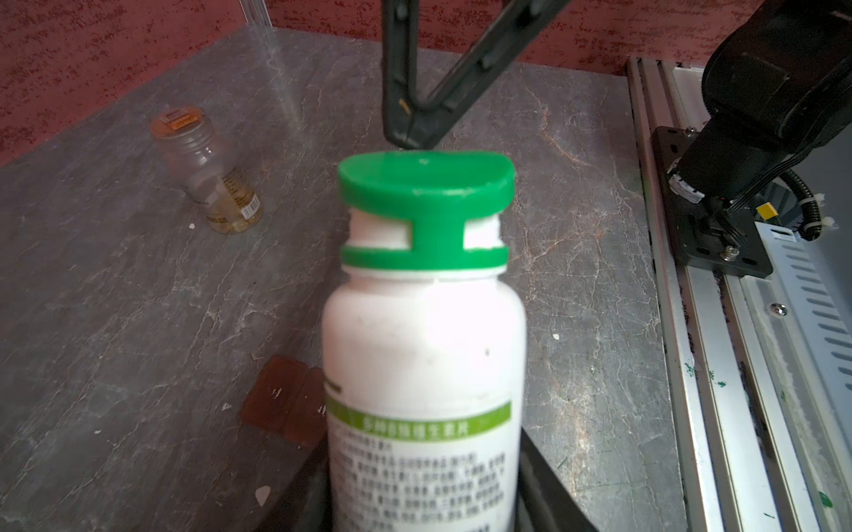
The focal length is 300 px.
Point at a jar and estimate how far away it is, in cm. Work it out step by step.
Position in the image: (208, 179)
Edges: (180, 185), (232, 156)
Size in the image = sqrt((232 - 180)**2 + (185 - 156)**2) = 60 px
True size ~ 4.6 cm
Depth = focal length * true size / size in the image = 300 * 4.6 / 60 = 23.0 cm
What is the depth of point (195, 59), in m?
0.511
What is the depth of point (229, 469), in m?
0.183
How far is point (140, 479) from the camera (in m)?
0.181
